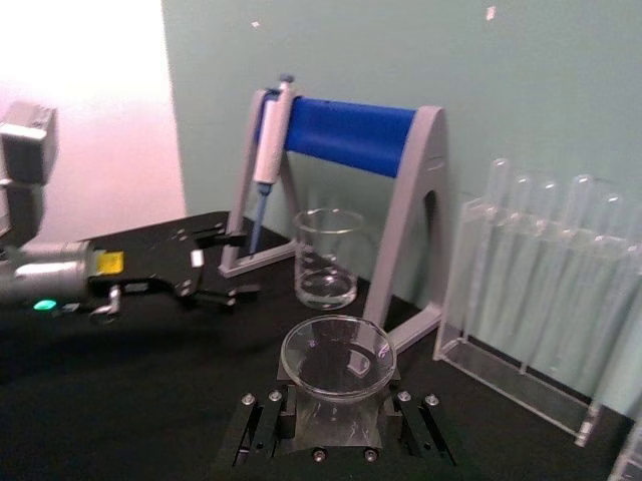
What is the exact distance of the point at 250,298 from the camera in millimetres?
378

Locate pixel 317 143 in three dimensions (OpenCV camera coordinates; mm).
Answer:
(-1, -116, 472)

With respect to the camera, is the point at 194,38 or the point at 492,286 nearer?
the point at 492,286

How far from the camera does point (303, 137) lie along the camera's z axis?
0.489m

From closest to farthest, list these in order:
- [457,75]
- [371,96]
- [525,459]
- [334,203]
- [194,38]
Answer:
1. [525,459]
2. [457,75]
3. [371,96]
4. [334,203]
5. [194,38]

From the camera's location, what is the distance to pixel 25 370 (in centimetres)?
40.7

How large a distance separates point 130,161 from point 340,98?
63.2cm

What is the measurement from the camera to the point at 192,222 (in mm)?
796

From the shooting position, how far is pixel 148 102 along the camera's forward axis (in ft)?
3.070

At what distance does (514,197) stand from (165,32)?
0.879m

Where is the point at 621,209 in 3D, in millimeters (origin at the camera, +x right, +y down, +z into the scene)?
(235, -24, 303)

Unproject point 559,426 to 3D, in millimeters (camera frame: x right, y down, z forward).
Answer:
(224, 173, 363)

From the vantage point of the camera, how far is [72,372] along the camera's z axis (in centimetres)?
40.6

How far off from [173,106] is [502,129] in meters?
0.821

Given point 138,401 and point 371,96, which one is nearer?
point 138,401

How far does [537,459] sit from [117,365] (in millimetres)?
412

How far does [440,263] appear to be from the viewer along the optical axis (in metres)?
0.468

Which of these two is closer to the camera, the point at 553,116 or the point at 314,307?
the point at 553,116

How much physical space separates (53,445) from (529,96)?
0.528m

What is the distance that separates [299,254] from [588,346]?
33.3 centimetres

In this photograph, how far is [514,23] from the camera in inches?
14.56

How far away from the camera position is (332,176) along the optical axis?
0.617 metres

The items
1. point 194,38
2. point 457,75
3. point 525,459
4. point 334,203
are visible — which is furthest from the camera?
point 194,38
